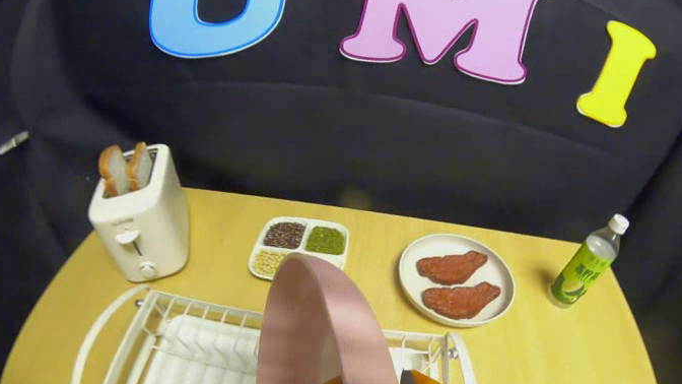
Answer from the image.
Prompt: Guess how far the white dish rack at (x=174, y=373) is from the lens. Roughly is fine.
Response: 0.34 m

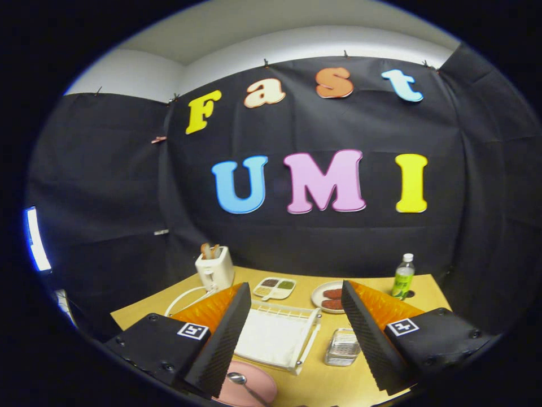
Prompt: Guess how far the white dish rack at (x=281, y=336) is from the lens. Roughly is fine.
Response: 0.40 m

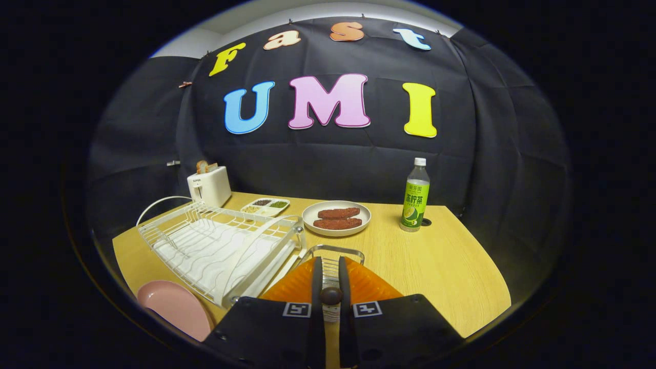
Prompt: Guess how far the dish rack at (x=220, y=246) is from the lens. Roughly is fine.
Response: 0.32 m

